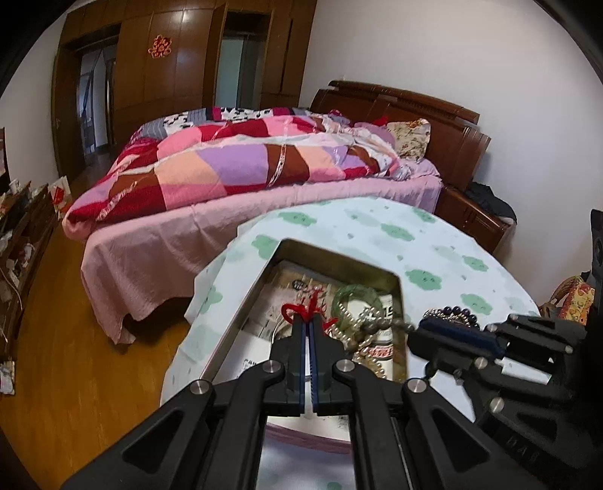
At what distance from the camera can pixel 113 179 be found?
58.7cm

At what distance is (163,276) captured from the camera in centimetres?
66.8

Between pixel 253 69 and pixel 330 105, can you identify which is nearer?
pixel 330 105

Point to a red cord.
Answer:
[298,311]

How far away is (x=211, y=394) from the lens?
62 millimetres

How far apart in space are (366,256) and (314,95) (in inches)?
128.32

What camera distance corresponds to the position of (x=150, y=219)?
585 mm

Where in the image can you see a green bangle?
(354, 298)

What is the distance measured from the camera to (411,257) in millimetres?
365

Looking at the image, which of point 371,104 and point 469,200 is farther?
point 371,104

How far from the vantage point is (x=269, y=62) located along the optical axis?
2244 millimetres

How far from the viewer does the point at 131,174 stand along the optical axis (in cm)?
61.7

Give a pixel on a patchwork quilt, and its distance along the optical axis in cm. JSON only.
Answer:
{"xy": [245, 166], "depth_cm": 74.2}

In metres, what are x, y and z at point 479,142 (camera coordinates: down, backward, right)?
(-0.812, -1.107, 1.215)

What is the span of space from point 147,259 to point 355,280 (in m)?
0.643

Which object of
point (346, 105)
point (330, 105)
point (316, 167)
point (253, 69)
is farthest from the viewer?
point (253, 69)

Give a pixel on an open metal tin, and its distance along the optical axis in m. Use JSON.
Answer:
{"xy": [339, 260], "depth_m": 0.273}

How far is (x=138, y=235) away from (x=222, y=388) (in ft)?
2.256

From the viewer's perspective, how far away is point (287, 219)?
0.387 metres

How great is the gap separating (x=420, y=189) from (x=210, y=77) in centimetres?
267.6

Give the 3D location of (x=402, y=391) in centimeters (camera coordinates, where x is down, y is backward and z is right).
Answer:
(4.5, -6.5, 3.4)
